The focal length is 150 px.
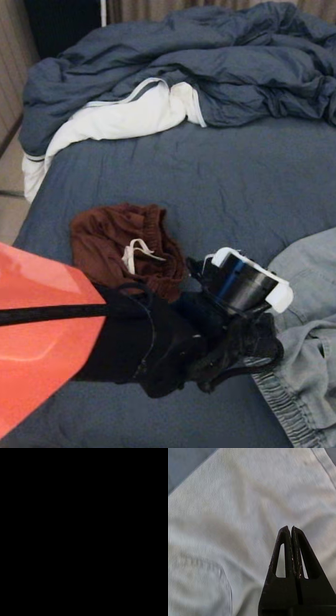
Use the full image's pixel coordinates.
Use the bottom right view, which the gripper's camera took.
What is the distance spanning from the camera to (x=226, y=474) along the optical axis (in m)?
0.205

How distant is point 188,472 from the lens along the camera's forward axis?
214 millimetres

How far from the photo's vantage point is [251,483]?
20.1cm

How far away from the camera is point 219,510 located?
0.698 feet

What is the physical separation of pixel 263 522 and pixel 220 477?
8.1 cm

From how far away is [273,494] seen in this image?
0.198 meters

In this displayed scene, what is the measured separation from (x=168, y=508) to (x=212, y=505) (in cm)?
5.5

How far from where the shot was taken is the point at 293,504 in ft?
0.643

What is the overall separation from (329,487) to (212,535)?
16.9cm

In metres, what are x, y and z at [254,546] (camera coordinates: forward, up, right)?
(0.214, -0.020, 0.004)

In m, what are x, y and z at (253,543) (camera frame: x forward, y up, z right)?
(0.213, -0.016, 0.002)

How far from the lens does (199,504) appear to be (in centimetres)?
21.6

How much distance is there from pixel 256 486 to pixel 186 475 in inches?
3.64

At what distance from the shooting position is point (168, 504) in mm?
216

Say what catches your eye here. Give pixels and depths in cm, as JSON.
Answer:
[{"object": "denim shorts", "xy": [239, 518], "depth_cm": 20.8}]
